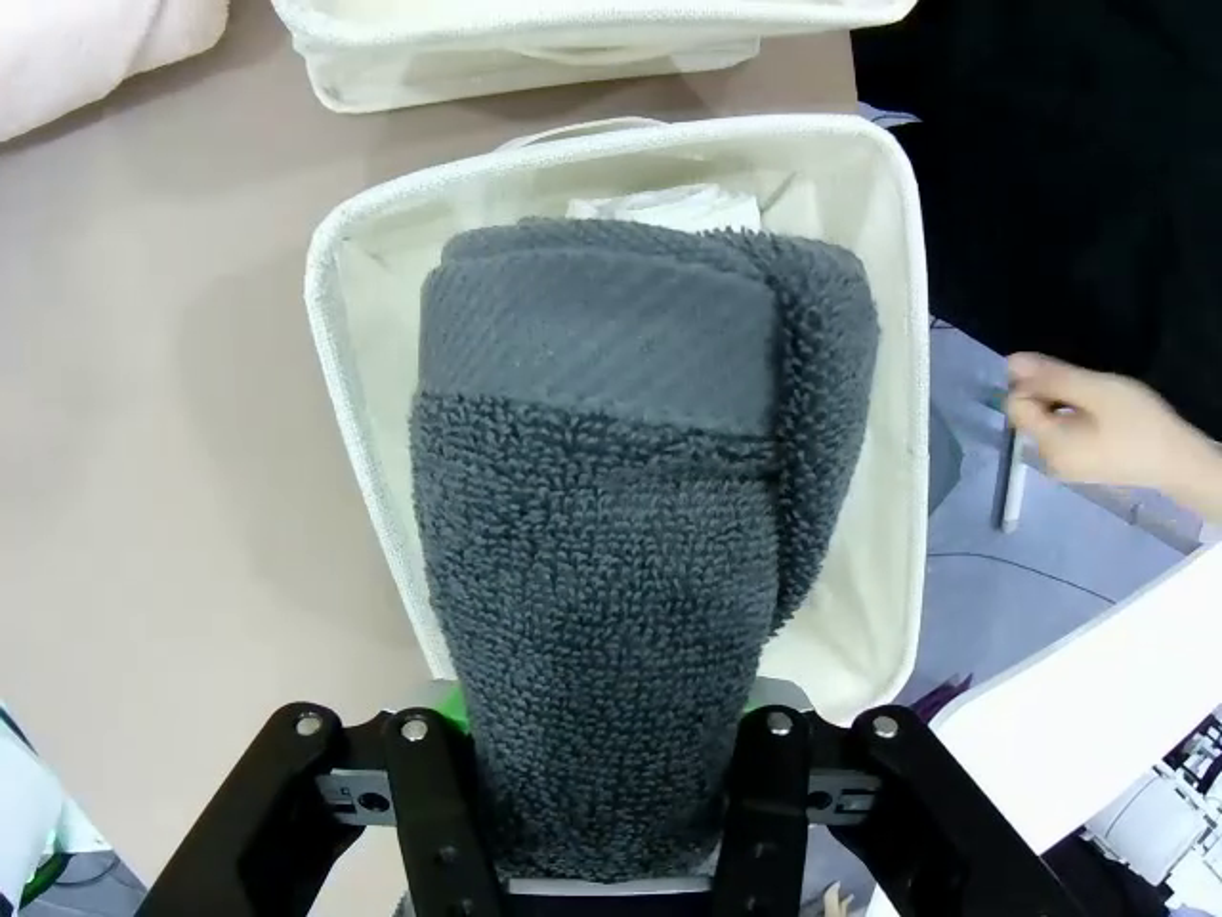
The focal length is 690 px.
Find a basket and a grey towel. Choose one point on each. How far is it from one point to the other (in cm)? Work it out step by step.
Basket: pixel (829, 176), depth ≈ 27.1 cm
Grey towel: pixel (638, 411), depth ≈ 8.3 cm
Offset in the image plane ≈ 15.1 cm
Depth offset = 27.1 - 8.3 = 18.8 cm
Distance = sqrt(offset in the image plane^2 + depth offset^2) = sqrt(15.1^2 + 18.8^2) = 24.1 cm
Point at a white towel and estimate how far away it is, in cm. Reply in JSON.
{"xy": [111, 39], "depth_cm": 17.2}
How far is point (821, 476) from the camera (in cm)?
9.2
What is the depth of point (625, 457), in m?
0.084
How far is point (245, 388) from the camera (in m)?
0.295
